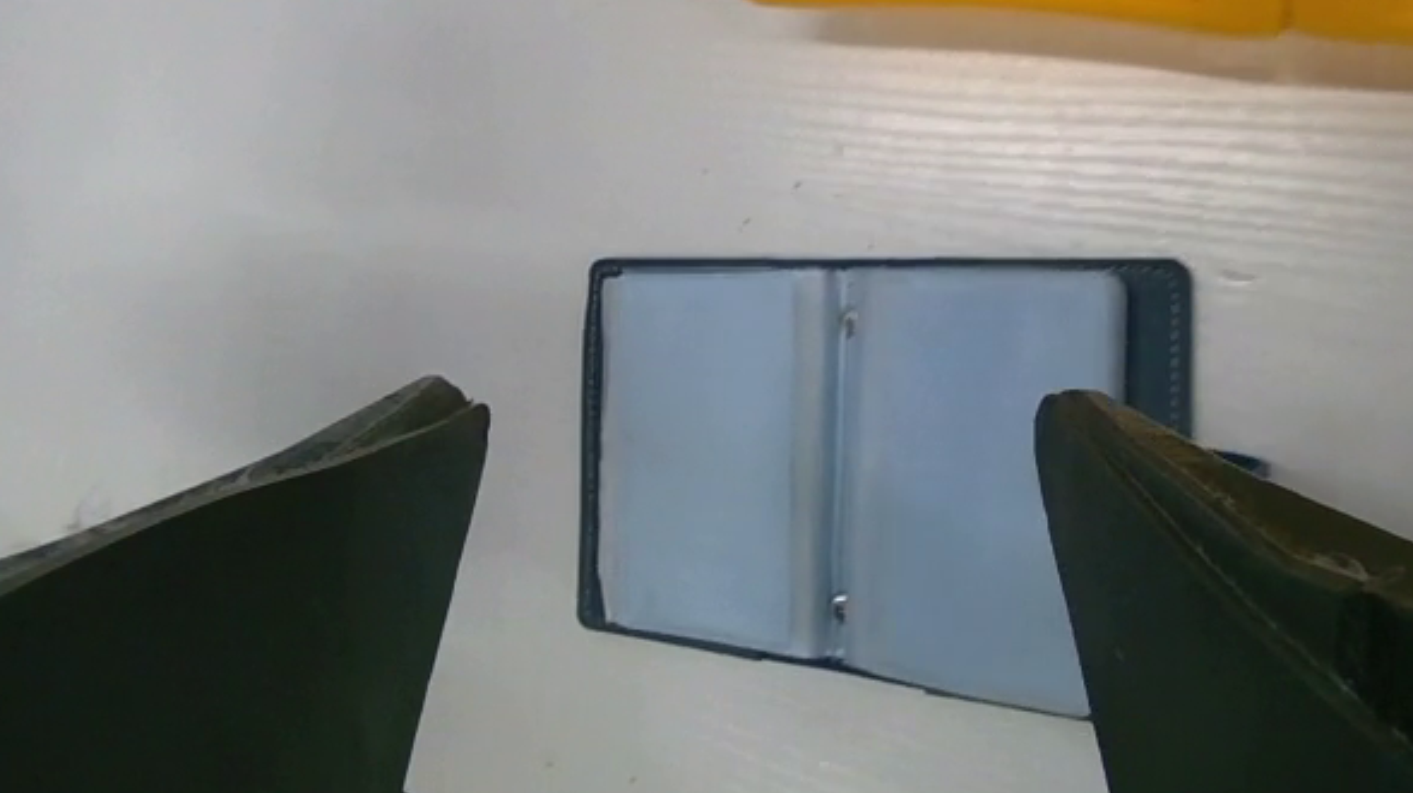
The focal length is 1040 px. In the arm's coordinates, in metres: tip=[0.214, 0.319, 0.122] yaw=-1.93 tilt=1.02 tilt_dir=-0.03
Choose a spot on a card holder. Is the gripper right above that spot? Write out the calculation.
Card holder: pixel (813, 392)
Spot straight below the gripper: (969, 390)
Gap right in the picture ≈ -0.042 m
Gap up in the picture ≈ -0.002 m
Picture right, in the arm's axes = (cos(yaw), sin(yaw)) = (cos(-1.93), sin(-1.93)) = (-0.352, -0.936)
Picture up, in the arm's axes = (-sin(yaw), cos(yaw)) = (0.936, -0.352)
Move = gap right × picture right + gap up × picture up = -0.042 × (-0.352, -0.936) + (-0.002) × (0.936, -0.352) = (0.013, 0.040) m
New position = tip + move = (0.214, 0.319) + (0.013, 0.040) = (0.227, 0.359) m
Distance to move = √(0.013² + 0.040²) = 0.042 m
Lined up (within 0.02 m)? 0.042 ≥ 0.02, so no
